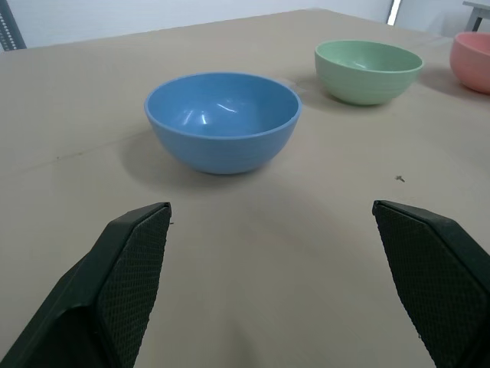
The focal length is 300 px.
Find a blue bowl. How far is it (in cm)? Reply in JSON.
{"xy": [222, 119], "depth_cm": 31.7}
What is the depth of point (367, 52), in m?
0.429
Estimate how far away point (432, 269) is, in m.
0.072
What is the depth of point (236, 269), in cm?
18.6
